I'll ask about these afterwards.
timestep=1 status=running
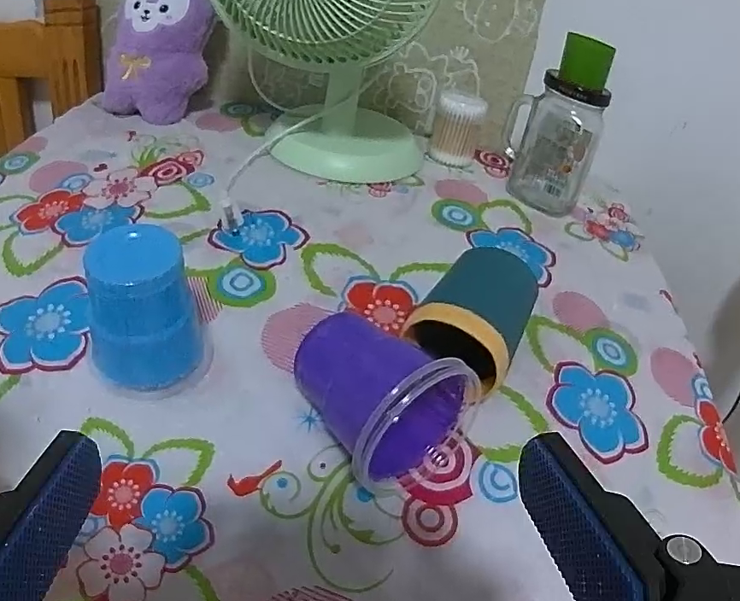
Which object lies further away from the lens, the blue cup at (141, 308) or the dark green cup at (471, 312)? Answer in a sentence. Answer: I'd go with the dark green cup.
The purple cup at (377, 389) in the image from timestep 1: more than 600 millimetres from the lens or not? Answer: No.
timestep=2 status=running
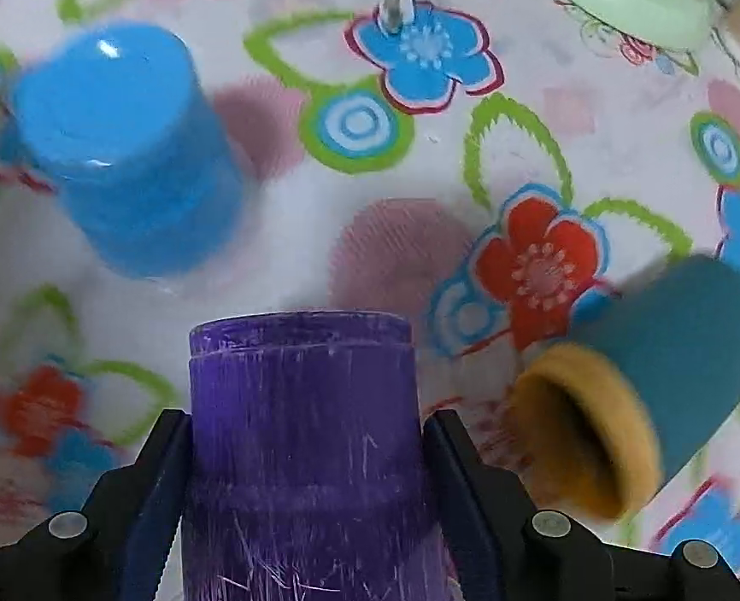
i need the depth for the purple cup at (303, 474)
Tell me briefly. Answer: Roughly 91 millimetres from the viewpoint.
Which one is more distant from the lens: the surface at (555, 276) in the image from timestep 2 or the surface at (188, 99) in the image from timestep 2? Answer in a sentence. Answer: The surface at (555, 276) in the image from timestep 2 is more distant.
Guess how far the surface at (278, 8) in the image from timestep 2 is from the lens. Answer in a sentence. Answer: That's 236 millimetres.
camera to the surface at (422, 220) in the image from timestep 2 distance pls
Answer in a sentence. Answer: It's roughly 212 millimetres from the lens.
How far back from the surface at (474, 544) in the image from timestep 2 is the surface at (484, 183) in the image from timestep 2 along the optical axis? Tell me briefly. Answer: Estimated 141 millimetres.
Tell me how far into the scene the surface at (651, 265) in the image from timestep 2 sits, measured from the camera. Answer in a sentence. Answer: The camera is 226 millimetres from the surface at (651, 265) in the image from timestep 2.
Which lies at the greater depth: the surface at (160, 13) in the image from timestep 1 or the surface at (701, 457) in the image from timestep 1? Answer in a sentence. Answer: The surface at (160, 13) in the image from timestep 1 is deeper.
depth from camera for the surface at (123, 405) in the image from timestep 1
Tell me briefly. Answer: 268 millimetres, roughly.
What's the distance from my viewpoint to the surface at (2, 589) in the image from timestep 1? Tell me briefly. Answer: Approximately 58 millimetres.
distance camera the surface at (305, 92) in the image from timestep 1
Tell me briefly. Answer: 627 millimetres, roughly.
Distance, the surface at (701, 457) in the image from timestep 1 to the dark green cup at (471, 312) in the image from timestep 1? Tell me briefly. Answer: 210 millimetres
